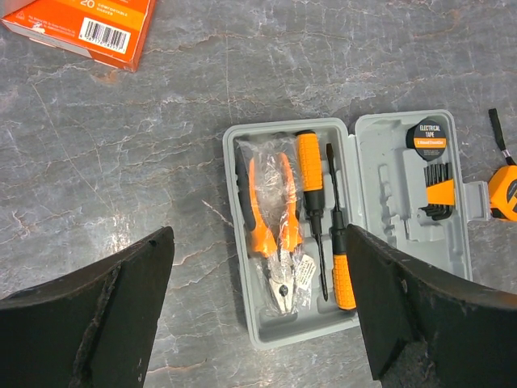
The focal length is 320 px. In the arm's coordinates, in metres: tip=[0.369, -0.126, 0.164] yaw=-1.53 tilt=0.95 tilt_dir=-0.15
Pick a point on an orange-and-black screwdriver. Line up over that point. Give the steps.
Orange-and-black screwdriver: pixel (309, 157)
Going straight down, the gripper lands at: (219, 225)
Offset right in the picture: about 0.079 m
Offset up in the picture: about 0.063 m
Picture right, in the arm's axes = (cos(yaw), sin(yaw)) = (cos(-1.53), sin(-1.53)) = (0.041, -0.999)
Picture up, in the arm's axes = (-sin(yaw), cos(yaw)) = (0.999, 0.041)
Move = offset right * picture right + offset up * picture up = 0.079 * (0.041, -0.999) + 0.063 * (0.999, 0.041) = (0.066, -0.076) m
Target = tip + move = (0.369, -0.126) + (0.066, -0.076) = (0.435, -0.202) m
Length of the move = sqrt(0.066^2 + (-0.076)^2) = 0.101 m
Lined up to begin with (within 0.02 m)? 0.101 >= 0.02, so no
